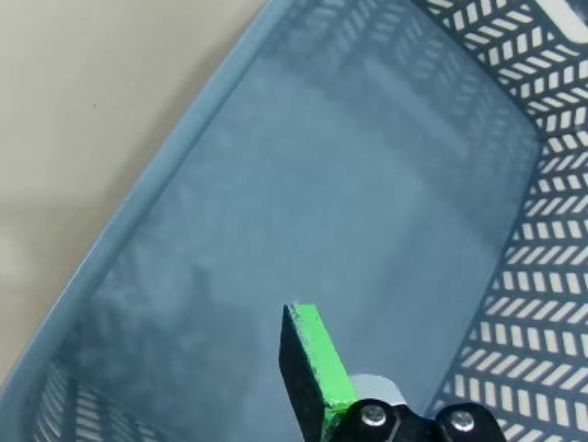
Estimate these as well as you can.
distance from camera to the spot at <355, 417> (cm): 9.7
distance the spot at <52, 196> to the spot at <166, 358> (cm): 8.8
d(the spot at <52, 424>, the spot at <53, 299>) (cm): 8.6
